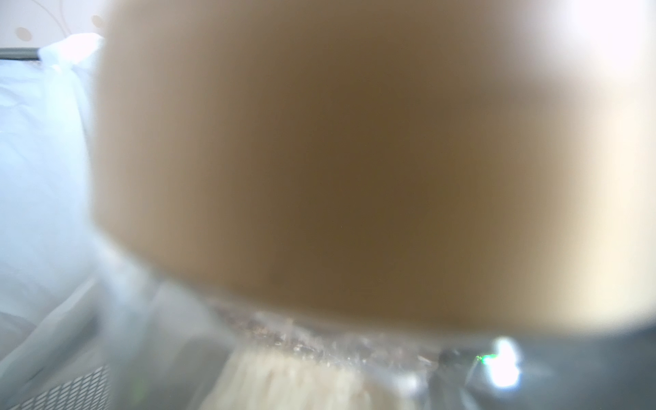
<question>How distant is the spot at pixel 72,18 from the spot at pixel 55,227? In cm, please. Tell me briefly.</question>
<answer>~42.9 centimeters</answer>
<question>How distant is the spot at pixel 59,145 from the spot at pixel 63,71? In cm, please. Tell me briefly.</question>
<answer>~6.9 centimeters</answer>
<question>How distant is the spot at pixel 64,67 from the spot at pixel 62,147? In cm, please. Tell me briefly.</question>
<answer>~7.4 centimeters</answer>
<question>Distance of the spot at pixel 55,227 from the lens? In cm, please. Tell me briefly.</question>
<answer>Its depth is about 23.5 centimeters.</answer>
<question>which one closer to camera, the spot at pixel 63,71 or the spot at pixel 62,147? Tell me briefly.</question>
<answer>Pretty sure it's the spot at pixel 63,71.</answer>
